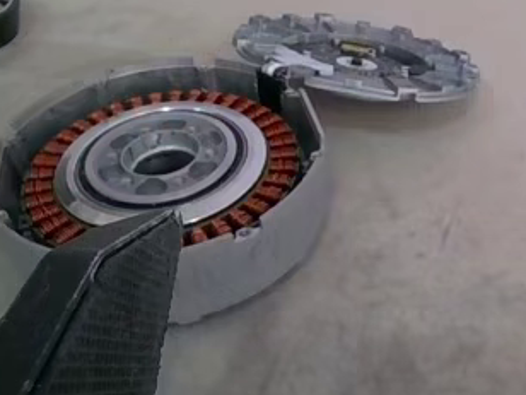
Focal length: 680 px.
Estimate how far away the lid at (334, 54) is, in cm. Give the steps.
Physical span: about 8.9 cm
Opposite edges: (234, 37), (476, 80)
Span in the image = sqrt((476 - 234)^2 + (80 - 37)^2) = 246 px
Depth = focal length * physical span / span in the image = 680 * 8.9 / 246 = 24.6 cm
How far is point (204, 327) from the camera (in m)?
0.166
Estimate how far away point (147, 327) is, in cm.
8.7
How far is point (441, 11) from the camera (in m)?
0.302
